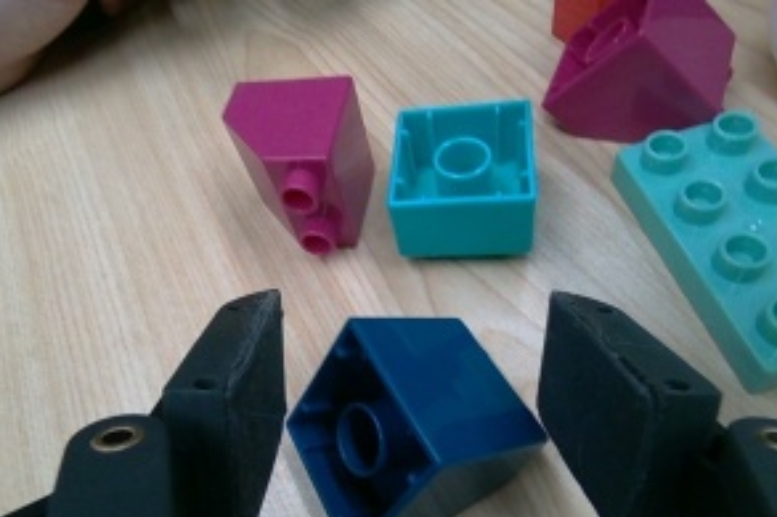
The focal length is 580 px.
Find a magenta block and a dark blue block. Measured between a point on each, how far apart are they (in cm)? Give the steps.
Magenta block: pixel (306, 141), depth ≈ 13.1 cm
Dark blue block: pixel (409, 430), depth ≈ 9.6 cm
Offset in the image plane ≈ 6.2 cm
Depth offset = 13.1 - 9.6 = 3.5 cm
Total distance = sqrt(offset in the image plane^2 + depth offset^2) = sqrt(6.2^2 + 3.5^2) = 7.1 cm
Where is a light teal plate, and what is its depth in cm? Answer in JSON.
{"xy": [775, 245], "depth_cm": 11.8}
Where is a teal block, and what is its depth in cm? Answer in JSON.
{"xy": [462, 178], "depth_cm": 12.8}
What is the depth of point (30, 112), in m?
0.222
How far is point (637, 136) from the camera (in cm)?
14.8
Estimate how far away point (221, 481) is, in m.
0.071
